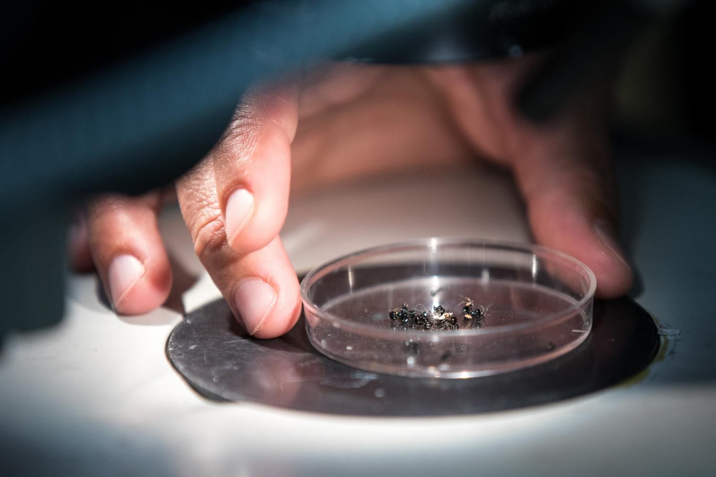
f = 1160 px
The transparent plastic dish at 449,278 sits 269 mm from the camera.
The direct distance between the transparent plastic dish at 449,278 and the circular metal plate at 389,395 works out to 63 mm.
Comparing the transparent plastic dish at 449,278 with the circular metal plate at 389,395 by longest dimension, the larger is the circular metal plate.
